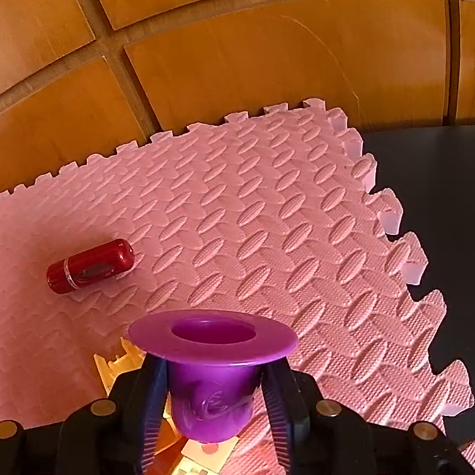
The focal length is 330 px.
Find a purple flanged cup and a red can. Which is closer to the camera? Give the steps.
Purple flanged cup: pixel (214, 353), depth ≈ 8.9 cm
Red can: pixel (85, 268), depth ≈ 23.2 cm
Comparison: 8.9 < 23.2
Closer to the camera: purple flanged cup
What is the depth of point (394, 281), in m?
0.180
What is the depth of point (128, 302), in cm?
22.8
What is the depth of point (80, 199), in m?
0.337
